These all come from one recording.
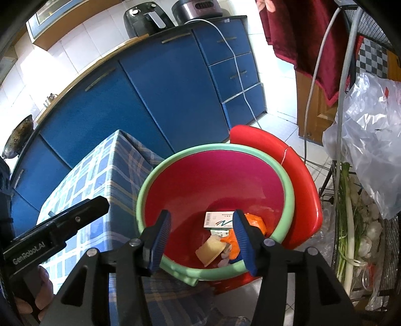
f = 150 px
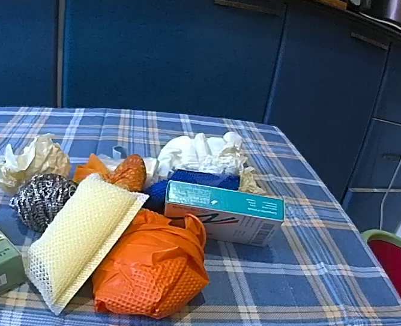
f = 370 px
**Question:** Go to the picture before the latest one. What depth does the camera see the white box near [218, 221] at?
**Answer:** 15.8 in.

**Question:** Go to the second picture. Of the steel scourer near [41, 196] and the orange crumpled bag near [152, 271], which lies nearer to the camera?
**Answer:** The orange crumpled bag.

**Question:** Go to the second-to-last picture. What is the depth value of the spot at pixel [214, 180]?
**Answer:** 14.0 in.

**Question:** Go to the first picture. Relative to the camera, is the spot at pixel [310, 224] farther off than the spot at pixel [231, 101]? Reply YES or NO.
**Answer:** NO.

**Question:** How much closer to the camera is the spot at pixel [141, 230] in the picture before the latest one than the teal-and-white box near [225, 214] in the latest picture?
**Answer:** 2.4 in.

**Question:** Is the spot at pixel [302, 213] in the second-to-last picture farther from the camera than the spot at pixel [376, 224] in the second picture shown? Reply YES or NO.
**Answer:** NO.

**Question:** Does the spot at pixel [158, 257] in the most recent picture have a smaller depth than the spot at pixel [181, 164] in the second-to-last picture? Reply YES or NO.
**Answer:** YES.

